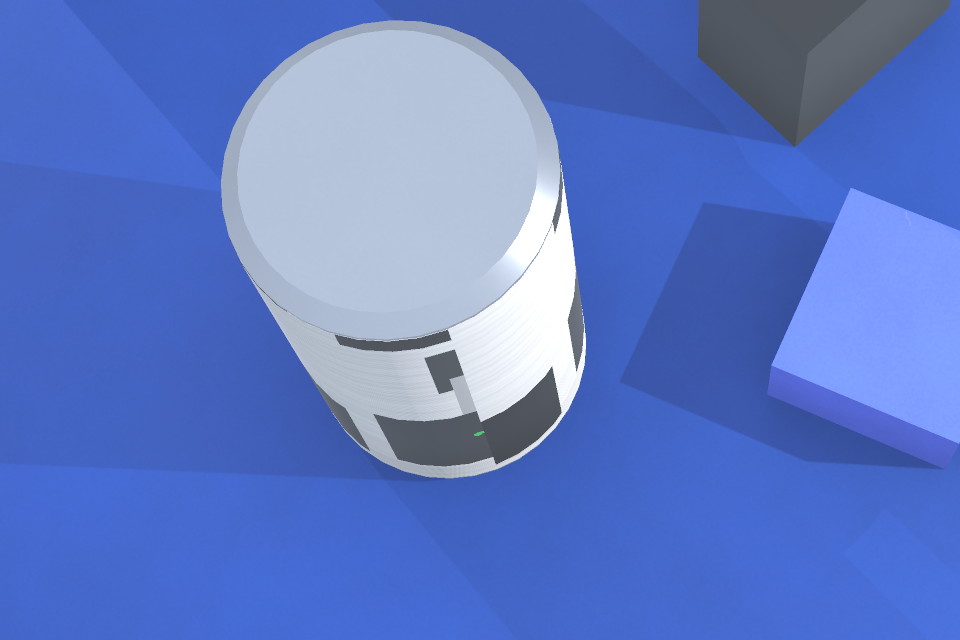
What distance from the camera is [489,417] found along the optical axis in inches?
18.00

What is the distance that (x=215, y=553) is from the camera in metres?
0.504

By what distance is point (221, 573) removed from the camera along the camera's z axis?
503 millimetres

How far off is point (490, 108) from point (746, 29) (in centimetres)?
11.2

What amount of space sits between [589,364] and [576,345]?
31mm

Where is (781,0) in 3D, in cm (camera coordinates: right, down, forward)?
(6.9, -7.3, 47.4)

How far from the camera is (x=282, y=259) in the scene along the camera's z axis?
0.395 metres

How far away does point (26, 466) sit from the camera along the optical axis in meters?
0.515

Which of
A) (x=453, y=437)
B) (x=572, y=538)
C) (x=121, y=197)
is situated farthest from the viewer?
(x=121, y=197)

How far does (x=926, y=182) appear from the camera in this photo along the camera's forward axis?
51.6 centimetres

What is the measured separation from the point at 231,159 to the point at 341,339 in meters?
0.042

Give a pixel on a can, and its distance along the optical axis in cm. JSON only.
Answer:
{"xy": [413, 242], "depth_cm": 39.3}

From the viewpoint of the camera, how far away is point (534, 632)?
0.491 m

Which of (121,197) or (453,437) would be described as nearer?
(453,437)

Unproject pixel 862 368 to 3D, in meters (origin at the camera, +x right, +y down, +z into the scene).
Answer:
(0.088, 0.011, 0.478)

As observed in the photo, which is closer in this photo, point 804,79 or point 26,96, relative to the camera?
point 804,79

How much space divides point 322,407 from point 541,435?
5.6 centimetres

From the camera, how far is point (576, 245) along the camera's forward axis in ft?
1.705
